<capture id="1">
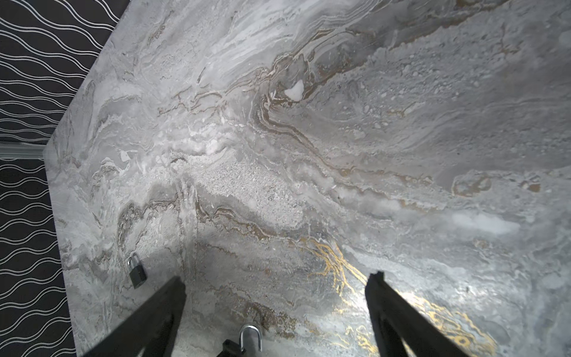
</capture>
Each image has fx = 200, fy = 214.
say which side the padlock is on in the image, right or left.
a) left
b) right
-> a)
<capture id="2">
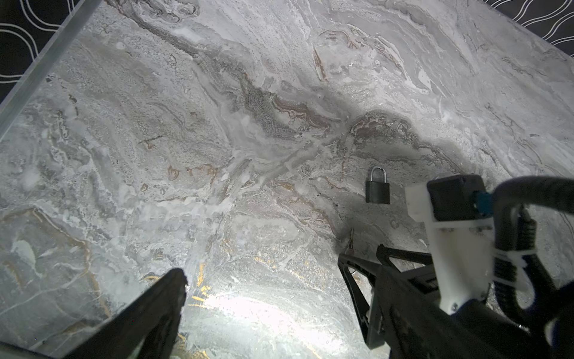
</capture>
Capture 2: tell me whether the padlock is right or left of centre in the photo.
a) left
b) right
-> b)
